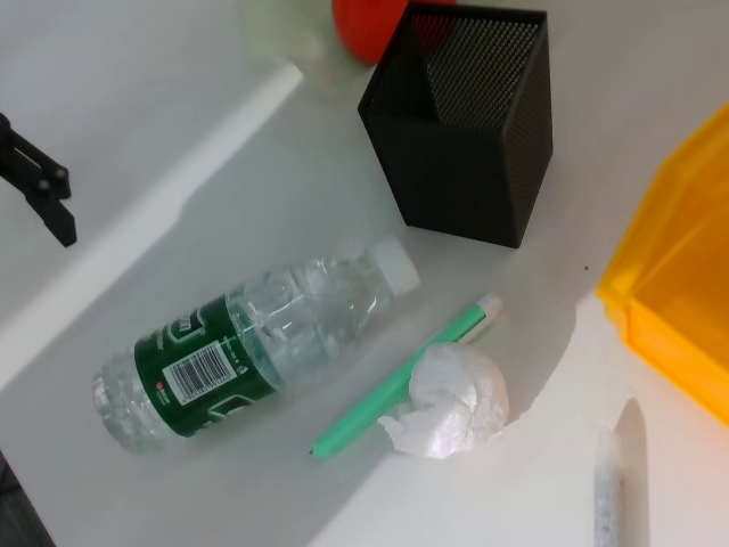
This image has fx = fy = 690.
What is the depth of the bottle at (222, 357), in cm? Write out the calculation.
Real span ~ 17.7 cm
Opposite edges: (99, 412), (416, 271)
Span in the image = sqrt((416 - 99)**2 + (412 - 271)**2) = 347 px
Distance from the camera = focal length * real span / span in the image = 690 * 17.7 / 347 = 35.2 cm
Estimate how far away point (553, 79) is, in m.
0.447
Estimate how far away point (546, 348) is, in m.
0.363
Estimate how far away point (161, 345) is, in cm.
35.4
